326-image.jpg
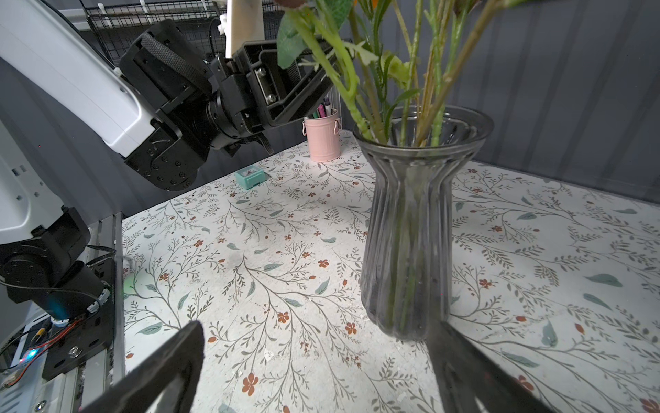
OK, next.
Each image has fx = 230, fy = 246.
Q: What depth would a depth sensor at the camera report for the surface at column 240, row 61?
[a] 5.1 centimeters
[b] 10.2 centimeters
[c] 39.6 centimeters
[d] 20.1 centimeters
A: d
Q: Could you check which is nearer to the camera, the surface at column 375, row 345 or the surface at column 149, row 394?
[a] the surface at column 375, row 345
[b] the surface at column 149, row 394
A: b
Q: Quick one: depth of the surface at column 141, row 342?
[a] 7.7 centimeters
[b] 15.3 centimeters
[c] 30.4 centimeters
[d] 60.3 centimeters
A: c
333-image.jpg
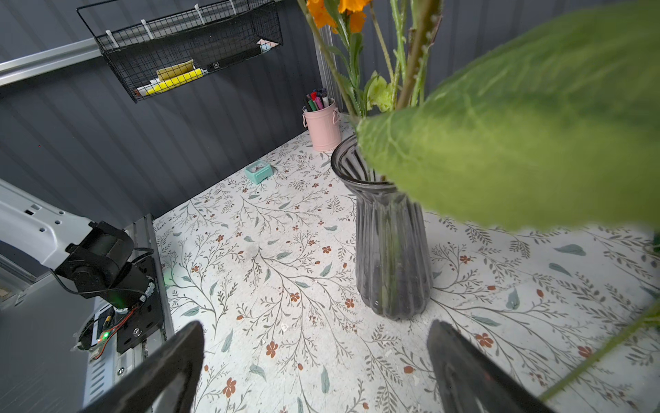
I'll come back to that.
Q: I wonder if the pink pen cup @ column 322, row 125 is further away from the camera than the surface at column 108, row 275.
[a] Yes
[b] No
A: a
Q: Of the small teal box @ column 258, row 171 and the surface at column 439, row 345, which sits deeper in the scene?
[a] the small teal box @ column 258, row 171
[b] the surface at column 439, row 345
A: a
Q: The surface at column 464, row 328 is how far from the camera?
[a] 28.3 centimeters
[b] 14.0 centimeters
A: a
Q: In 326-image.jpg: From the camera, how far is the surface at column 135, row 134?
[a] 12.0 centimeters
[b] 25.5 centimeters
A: b
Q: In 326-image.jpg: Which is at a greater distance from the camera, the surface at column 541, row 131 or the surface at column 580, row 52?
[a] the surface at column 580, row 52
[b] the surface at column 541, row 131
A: b
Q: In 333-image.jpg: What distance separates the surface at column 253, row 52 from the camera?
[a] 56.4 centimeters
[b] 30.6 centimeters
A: a
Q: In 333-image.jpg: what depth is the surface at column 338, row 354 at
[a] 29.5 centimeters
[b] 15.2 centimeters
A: a
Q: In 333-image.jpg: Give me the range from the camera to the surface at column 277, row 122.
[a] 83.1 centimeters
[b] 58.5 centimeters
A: a
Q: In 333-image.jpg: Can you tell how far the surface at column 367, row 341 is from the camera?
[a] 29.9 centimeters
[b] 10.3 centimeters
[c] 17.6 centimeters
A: a
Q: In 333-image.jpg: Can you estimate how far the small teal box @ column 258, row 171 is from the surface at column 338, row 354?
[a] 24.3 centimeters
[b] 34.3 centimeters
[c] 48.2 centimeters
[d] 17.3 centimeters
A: c
